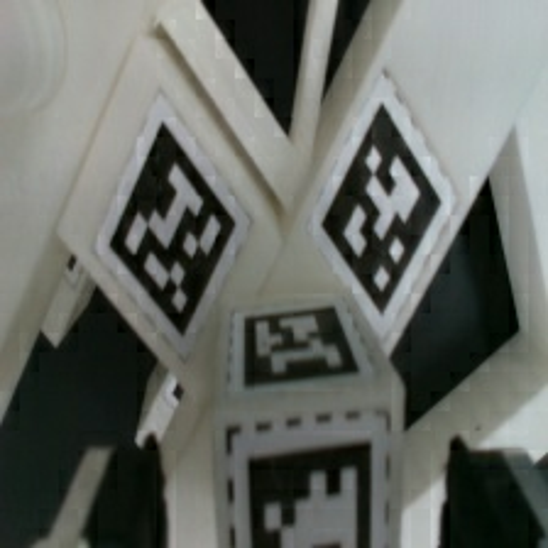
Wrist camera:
Which is farther from the spot the photo was taken from, the surface at (182, 368) or the surface at (248, 468)? Reply in plain English. Of the surface at (182, 368) and the surface at (248, 468), the one with the larger depth is the surface at (182, 368).
The surface at (502, 30) is how far from the camera? In millimeters, please. Reply in plain English. From the look of it, the surface at (502, 30) is 86 millimeters from the camera.
Tell me: the surface at (480, 287) or the surface at (243, 370), which is nearer the camera? Reply in plain English. Of the surface at (243, 370) and the surface at (480, 287), the one nearer the lens is the surface at (243, 370).
I want to know how far the surface at (522, 113) is from the camera. In millimeters, please. Reply in plain English. The camera is separated from the surface at (522, 113) by 159 millimeters.
What depth does the camera see the surface at (184, 28) at? In millimeters, please. Reply in plain English. The distance from the camera to the surface at (184, 28) is 88 millimeters.
